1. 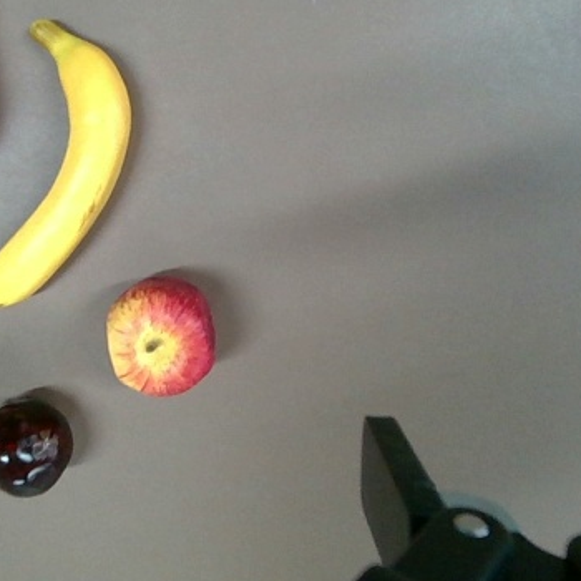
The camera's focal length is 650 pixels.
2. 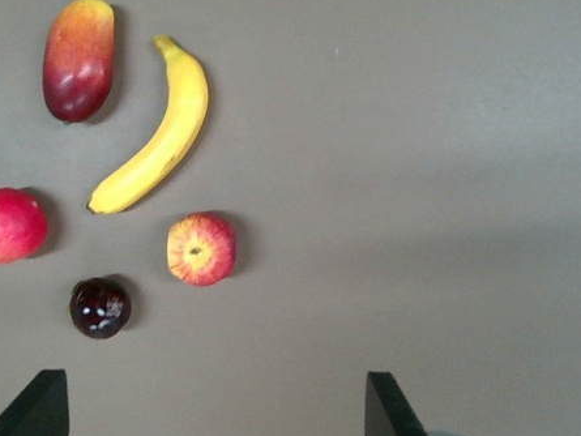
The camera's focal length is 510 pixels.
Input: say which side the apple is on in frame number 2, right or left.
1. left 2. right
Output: 1. left
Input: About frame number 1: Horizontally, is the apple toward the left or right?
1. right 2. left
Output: 2. left
